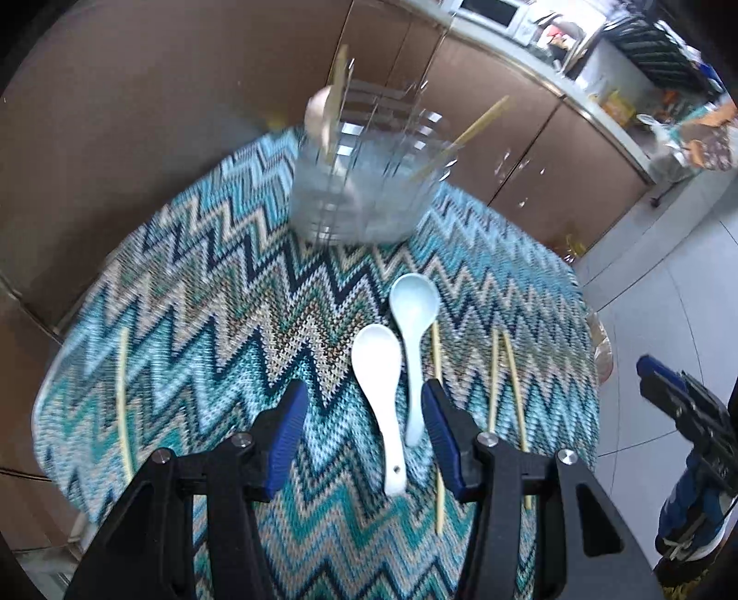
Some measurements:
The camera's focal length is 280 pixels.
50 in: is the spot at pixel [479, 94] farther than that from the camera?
no
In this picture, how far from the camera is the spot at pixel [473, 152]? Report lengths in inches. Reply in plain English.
About 34.3 in from the camera.
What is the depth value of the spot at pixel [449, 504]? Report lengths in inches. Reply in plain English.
Roughly 7.2 in.
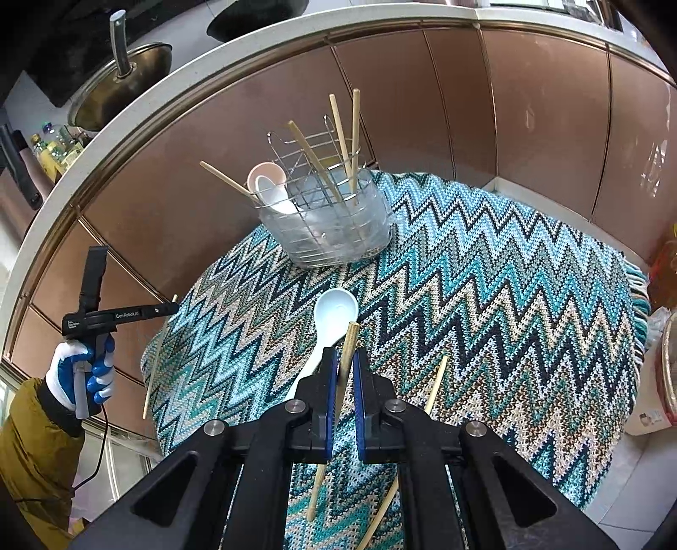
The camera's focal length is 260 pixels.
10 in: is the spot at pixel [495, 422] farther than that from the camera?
no
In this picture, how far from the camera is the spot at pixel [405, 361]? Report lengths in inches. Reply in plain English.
About 9.0 in from the camera.
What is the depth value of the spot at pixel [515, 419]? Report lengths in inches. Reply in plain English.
Roughly 6.2 in.
